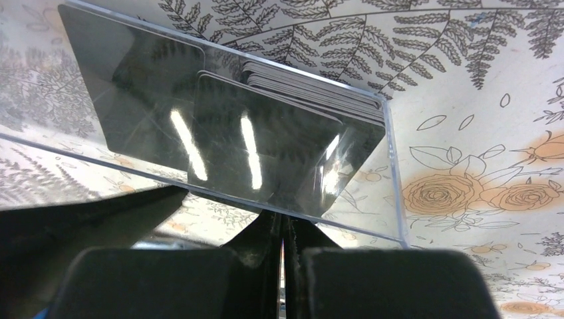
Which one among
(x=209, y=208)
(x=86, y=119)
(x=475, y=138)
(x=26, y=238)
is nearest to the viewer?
(x=26, y=238)

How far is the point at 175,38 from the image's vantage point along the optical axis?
0.357ft

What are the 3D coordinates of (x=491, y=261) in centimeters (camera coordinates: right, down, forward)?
(15.3, 7.3, 21.1)

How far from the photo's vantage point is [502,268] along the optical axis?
0.217 meters

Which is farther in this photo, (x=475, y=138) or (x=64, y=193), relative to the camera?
(x=64, y=193)

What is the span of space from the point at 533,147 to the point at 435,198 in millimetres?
52

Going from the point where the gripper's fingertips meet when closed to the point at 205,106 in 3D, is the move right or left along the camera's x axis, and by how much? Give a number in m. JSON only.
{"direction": "left", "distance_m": 0.035}

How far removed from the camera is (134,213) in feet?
0.348

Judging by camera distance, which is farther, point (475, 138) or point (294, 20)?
point (475, 138)

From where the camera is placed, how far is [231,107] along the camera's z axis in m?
0.124

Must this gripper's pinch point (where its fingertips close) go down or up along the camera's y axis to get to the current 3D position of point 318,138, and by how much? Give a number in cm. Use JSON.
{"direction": "up", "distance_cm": 2.8}

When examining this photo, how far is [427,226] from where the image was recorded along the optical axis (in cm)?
18.7

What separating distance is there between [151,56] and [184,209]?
0.140 m

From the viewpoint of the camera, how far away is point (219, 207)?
215 mm

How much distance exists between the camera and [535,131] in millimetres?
116

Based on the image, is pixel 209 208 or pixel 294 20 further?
pixel 209 208

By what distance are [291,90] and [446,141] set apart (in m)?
0.074

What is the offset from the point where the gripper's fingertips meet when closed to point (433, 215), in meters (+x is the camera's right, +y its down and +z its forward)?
(0.092, 0.014, 0.027)

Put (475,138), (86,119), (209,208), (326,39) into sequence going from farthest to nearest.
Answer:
(209,208) → (86,119) → (475,138) → (326,39)

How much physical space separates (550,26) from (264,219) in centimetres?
10.9

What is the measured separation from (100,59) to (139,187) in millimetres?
112

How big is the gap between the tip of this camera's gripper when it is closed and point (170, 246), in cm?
18.1

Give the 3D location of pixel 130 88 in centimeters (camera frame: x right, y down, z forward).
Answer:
(-7.1, -3.4, 13.1)

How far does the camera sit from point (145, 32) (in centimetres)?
10.9

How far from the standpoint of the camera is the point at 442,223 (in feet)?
0.595

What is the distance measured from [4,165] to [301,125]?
24.6 cm

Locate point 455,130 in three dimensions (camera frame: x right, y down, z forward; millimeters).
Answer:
(73, -14, 123)
